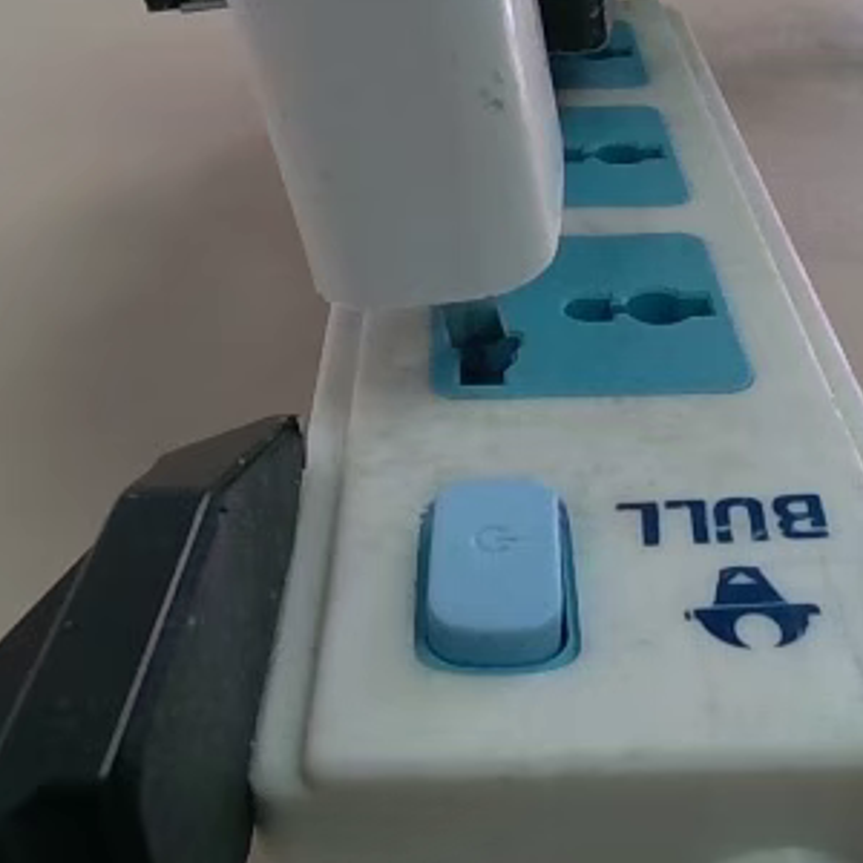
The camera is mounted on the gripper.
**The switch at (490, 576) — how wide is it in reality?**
0.5 inches

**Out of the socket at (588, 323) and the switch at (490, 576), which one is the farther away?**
The socket

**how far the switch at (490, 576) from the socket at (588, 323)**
1.8 inches

